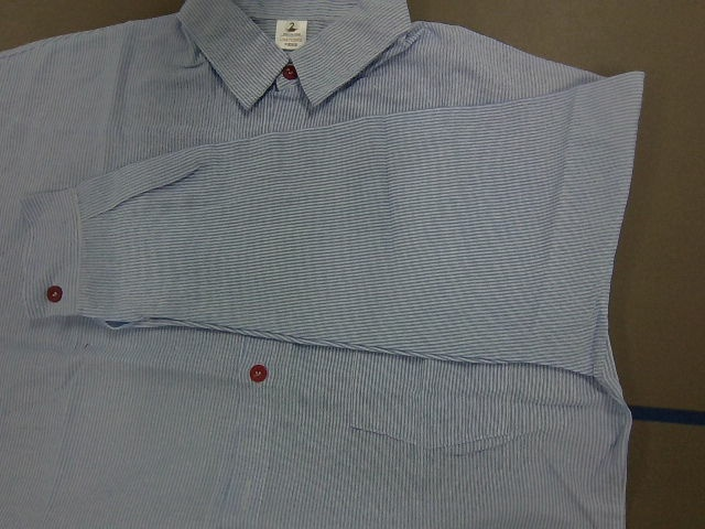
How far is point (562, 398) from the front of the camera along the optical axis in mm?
362

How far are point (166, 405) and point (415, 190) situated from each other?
250 millimetres

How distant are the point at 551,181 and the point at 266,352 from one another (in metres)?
0.250

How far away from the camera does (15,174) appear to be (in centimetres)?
42.0

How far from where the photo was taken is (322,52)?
411mm

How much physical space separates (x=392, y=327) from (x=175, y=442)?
0.183m

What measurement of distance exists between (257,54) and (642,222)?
32.8 centimetres

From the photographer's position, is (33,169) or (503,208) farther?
(33,169)

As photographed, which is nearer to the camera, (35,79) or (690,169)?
(690,169)

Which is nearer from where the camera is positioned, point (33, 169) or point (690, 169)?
point (690, 169)

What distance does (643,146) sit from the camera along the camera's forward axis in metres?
0.387

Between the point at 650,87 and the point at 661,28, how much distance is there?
0.050 meters

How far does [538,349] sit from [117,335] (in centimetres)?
31.7

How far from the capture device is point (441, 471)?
364 millimetres

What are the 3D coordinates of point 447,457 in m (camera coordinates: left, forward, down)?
(-0.067, 0.365, 0.140)

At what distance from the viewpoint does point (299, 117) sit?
409mm

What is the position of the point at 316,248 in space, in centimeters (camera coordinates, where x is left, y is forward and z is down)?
(2.9, 39.2, -1.1)

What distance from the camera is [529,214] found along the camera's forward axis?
0.381 meters

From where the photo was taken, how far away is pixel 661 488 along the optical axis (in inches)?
13.99

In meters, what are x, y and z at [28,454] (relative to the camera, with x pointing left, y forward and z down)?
(0.249, 0.387, 0.147)

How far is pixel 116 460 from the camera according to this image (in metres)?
0.381
